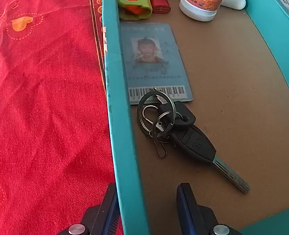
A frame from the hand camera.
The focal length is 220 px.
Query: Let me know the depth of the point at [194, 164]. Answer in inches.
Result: 5.9 inches
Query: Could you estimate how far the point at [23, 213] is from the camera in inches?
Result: 4.6 inches
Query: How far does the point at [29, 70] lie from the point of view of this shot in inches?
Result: 6.6 inches
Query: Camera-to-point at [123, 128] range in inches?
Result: 4.1 inches
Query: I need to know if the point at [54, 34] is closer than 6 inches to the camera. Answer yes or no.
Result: No
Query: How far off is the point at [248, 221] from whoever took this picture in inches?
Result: 5.4 inches
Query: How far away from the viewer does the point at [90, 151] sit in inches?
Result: 5.7 inches
